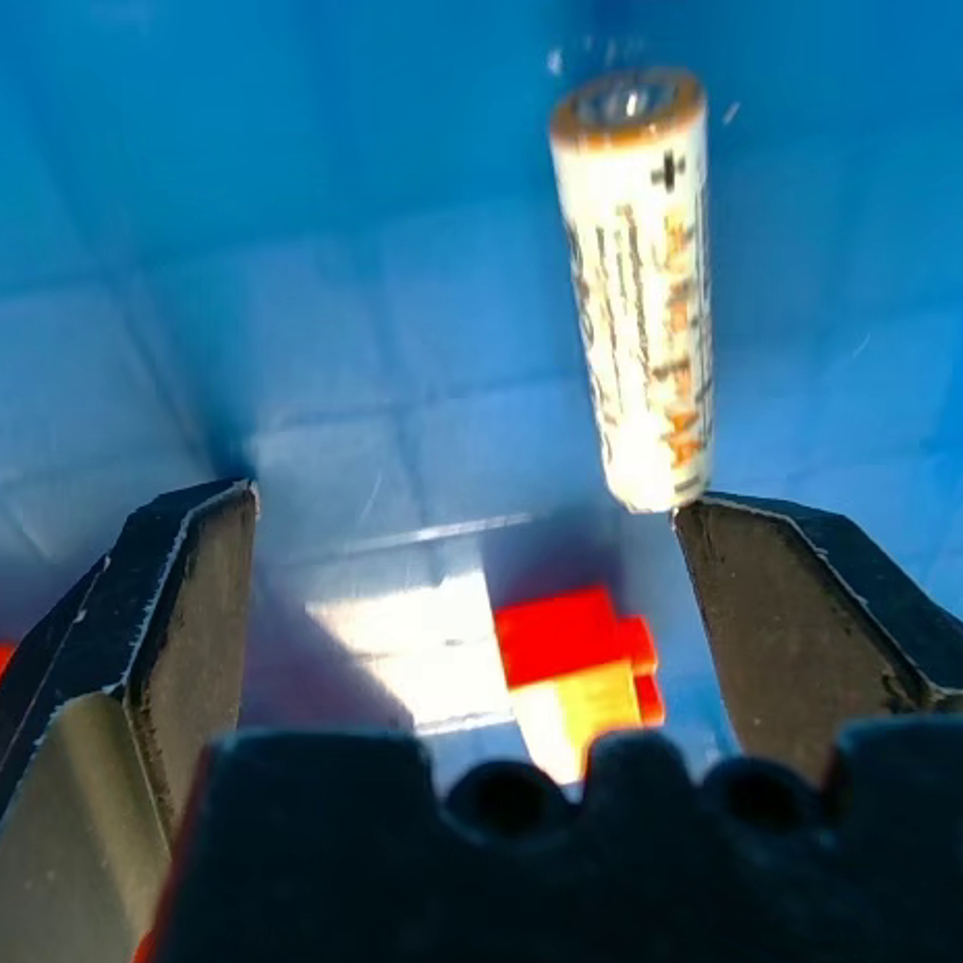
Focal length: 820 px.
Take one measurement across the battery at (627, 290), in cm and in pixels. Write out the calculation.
True size ≈ 1.3 cm
Endpoints: (576, 291), (709, 289)
Size in pixels = √((709 − 576)² + (291 − 289)²) = 133 px
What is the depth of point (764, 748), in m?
0.09
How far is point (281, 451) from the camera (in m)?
0.11
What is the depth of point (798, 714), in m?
0.08
